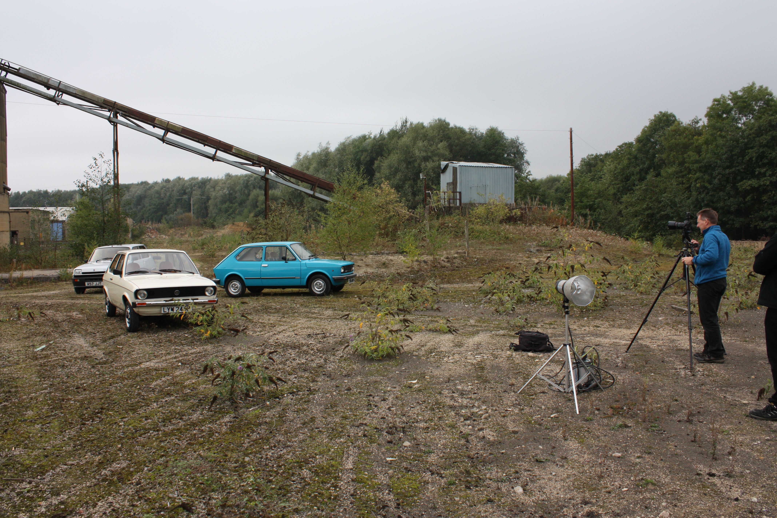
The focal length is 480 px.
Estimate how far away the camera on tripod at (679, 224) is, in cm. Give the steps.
Edges: (667, 222), (691, 222)
Actual size ≈ 29.7 cm
Apparent size = 691 - 667 = 24 px
Depth = focal length · actual size / apparent size = 480 · 29.7 / 24 = 594.0 cm
